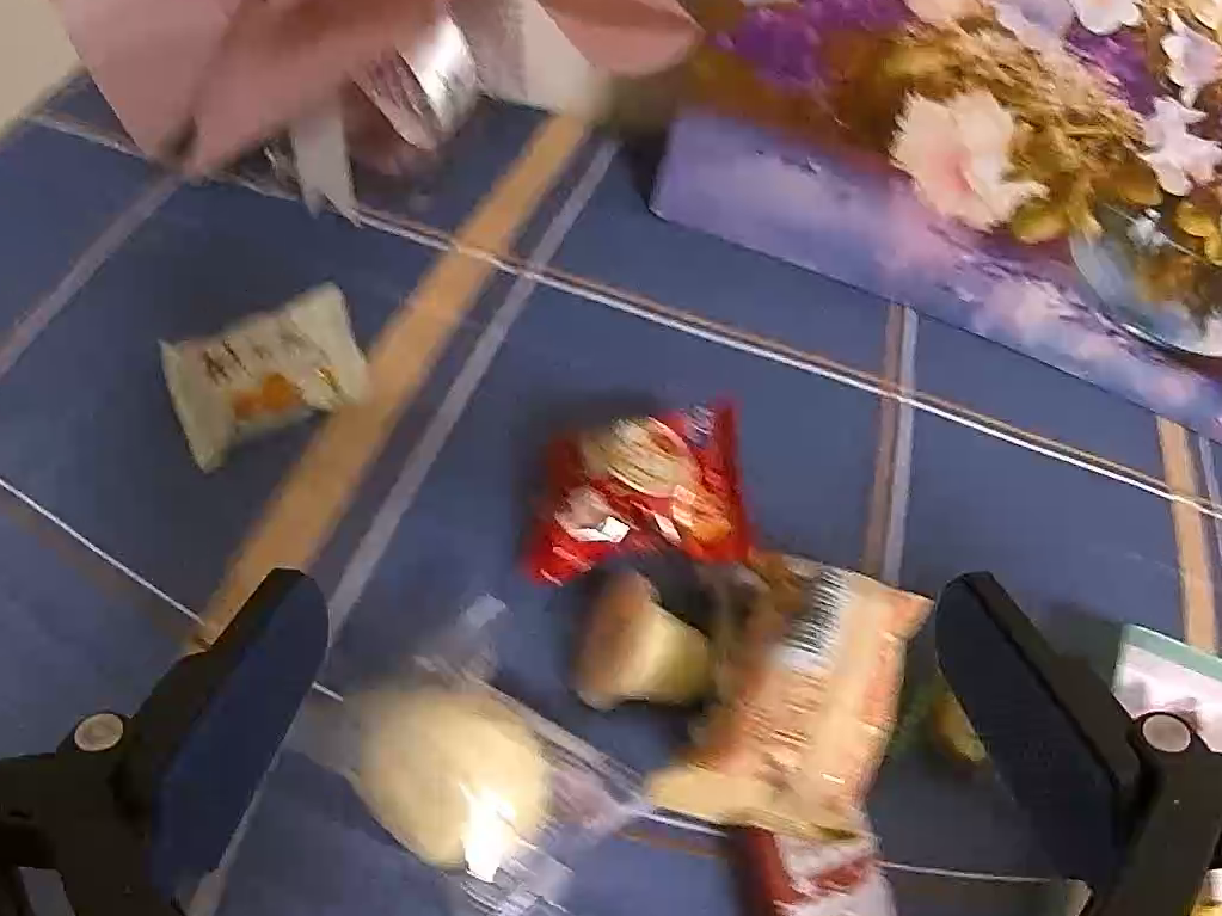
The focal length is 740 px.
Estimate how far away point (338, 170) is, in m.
0.32
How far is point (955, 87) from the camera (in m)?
0.32
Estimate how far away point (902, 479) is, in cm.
32.4
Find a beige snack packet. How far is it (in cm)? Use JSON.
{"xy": [792, 742], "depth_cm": 18.0}
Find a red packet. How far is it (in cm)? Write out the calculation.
Position in the image: (639, 484)
Endpoints: (545, 506), (738, 480)
Size in the image = sqrt((738 - 545)^2 + (506 - 480)^2) = 195 px
Real size: about 6.9 cm
Distance = focal length * real size / size in the image = 740 * 6.9 / 195 = 26.2 cm
